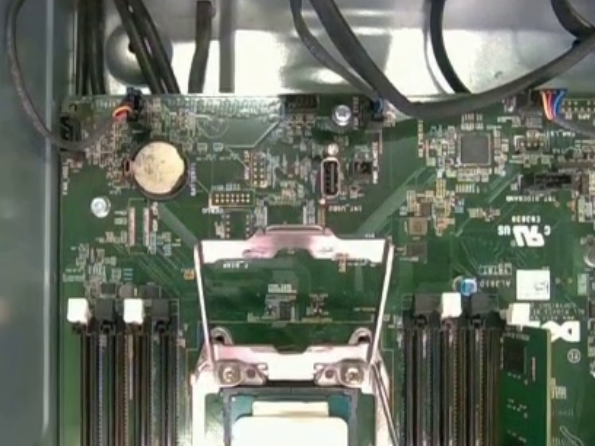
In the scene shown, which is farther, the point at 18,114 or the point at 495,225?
the point at 495,225

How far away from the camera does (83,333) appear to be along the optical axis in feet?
0.684

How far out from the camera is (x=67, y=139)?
0.715ft

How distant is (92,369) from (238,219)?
0.265 feet

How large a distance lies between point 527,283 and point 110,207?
16.5 cm

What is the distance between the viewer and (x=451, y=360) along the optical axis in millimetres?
221

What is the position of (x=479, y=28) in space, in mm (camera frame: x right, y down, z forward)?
(75, -81, 251)

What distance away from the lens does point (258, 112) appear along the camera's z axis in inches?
9.07

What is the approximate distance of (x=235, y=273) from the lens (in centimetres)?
22.4

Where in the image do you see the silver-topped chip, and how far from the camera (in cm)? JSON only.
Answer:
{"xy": [290, 439], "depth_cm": 21.0}

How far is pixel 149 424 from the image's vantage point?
0.706 ft

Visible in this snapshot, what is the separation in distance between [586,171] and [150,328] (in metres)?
0.180

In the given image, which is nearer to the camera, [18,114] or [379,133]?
[18,114]

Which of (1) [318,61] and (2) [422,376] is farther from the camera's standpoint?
(1) [318,61]

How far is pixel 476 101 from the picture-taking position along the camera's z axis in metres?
0.225

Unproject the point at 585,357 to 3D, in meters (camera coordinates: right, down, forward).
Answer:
(0.112, 0.052, 0.227)

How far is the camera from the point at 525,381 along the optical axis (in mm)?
201

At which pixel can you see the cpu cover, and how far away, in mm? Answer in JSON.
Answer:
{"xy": [293, 239], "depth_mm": 175}

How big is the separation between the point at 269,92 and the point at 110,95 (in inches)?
2.53
